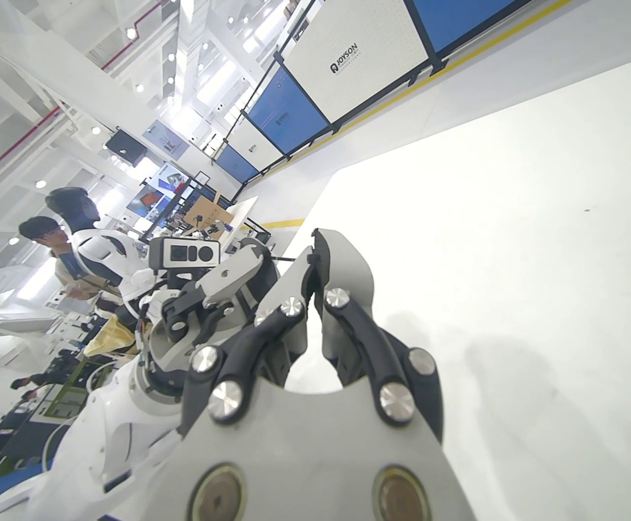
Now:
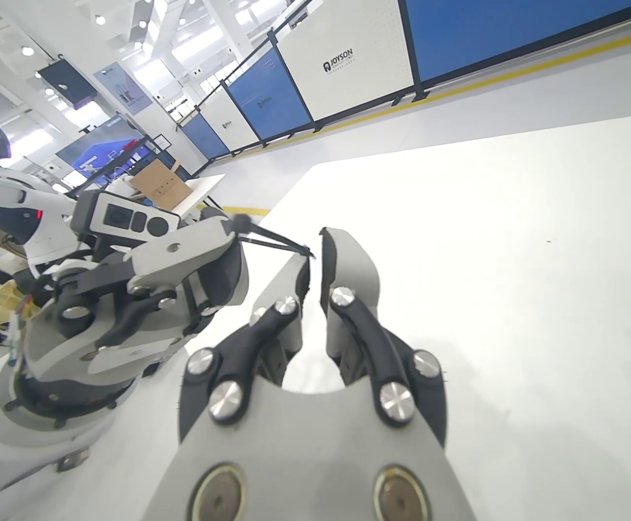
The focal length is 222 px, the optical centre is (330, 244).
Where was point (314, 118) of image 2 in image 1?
[331, 121]
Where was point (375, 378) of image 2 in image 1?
on the gripper
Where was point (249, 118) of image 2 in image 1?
[271, 137]
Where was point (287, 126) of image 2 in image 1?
[306, 134]
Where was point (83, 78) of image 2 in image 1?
[135, 140]
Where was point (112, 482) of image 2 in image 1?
hidden
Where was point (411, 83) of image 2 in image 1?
[425, 57]
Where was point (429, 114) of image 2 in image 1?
[450, 85]
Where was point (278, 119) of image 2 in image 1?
[297, 130]
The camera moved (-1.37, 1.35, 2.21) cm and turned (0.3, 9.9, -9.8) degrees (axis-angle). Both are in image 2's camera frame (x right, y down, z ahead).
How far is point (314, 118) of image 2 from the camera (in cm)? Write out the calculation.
Match in image 1: (331, 121)
Lens distortion: small
Corrected for the turn = (331, 121) rotated by (-0.3, -9.9, 9.8) degrees = (314, 120)
Disparity in y = 120 - 118 = 2 px, too small to triangulate
Depth by eye: about 331.6 cm
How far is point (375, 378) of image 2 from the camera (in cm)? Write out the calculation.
Match in image 1: it moves with the camera, so can't triangulate
Depth by eye: about 6.2 cm
